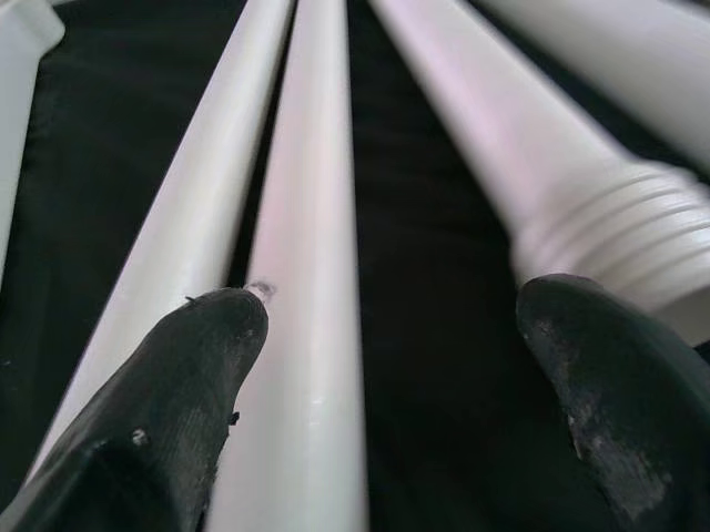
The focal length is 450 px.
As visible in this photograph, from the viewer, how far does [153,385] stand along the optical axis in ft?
0.204

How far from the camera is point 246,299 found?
97mm

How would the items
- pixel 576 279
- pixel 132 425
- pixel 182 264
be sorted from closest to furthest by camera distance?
pixel 132 425, pixel 576 279, pixel 182 264

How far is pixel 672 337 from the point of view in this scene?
69 millimetres

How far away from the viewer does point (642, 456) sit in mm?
62

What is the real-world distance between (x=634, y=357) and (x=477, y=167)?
0.408 ft

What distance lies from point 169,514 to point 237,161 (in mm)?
162

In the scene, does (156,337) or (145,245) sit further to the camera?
(145,245)

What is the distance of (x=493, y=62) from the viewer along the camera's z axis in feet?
0.652

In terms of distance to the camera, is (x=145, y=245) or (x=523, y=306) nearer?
(x=523, y=306)

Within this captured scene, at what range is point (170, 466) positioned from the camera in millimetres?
61

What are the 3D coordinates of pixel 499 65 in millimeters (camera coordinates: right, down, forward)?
(65, -85, 196)

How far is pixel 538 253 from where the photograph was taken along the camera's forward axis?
129mm

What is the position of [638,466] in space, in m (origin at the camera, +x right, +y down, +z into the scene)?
(0.040, 0.029, 0.062)

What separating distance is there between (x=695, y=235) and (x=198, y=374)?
0.117 meters

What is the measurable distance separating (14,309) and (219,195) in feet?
0.406

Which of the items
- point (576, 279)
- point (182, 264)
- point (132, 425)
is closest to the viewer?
point (132, 425)

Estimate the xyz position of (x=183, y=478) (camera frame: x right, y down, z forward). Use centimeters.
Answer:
(-2.4, 3.1, 6.3)

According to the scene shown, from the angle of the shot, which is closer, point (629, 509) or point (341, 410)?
point (629, 509)

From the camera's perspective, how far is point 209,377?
72 millimetres

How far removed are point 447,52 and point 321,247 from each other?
12.3 cm

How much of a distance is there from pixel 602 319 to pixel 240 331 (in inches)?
2.61

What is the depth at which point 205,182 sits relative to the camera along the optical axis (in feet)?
0.616
